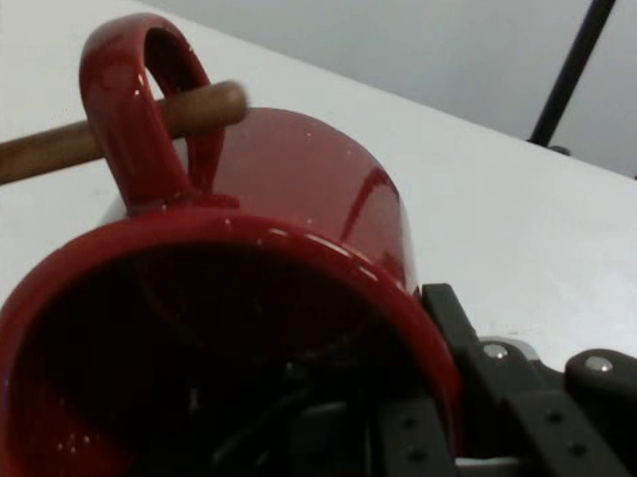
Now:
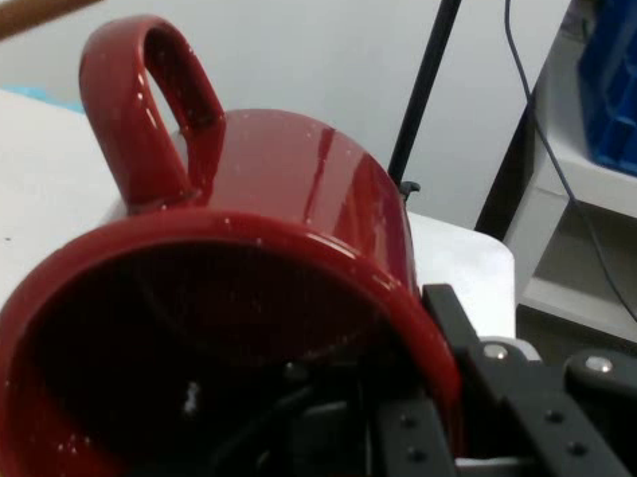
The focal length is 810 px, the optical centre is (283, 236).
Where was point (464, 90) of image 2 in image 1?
[614, 57]
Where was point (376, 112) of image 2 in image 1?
[506, 81]
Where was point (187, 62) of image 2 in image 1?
on the gripper
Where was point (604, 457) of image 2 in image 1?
on the gripper
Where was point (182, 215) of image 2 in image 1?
moved
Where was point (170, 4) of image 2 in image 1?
out of view
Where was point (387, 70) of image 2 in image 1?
[524, 31]
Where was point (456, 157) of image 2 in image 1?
[596, 138]
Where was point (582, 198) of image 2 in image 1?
out of view
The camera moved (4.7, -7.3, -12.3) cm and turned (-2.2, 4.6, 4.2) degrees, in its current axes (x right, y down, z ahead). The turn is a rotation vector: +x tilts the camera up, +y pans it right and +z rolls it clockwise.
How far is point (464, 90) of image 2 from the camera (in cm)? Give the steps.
Match in image 1: (614, 57)
Lens distortion: small
With the camera's turn undone = (614, 57) rotated by (2.2, -4.6, -4.2) degrees = (529, 9)
Parallax in y = 9 - 90 = -81 px
Pixels from centre = 9 - 236 = -227 px
Depth = (focal length * move down - pixels from centre * move ahead) / parallax = (810 * (-7.3) - (-227) * (-12.3)) / (-81) = (-5913 - 2792.1) / (-81) = -8705.1 / (-81) = 107.5 cm
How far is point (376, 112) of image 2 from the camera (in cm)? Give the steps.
Match in image 1: (506, 81)
Lens distortion: small
With the camera's turn undone = (506, 81) rotated by (2.2, -4.6, -4.2) degrees = (426, 38)
Parallax in y = 38 - 112 = -74 px
Pixels from centre = 38 - 236 = -198 px
Depth = (focal length * move down - pixels from centre * move ahead) / parallax = (810 * (-7.3) - (-198) * (-12.3)) / (-74) = (-5913 - 2435.4) / (-74) = -8348.4 / (-74) = 112.8 cm
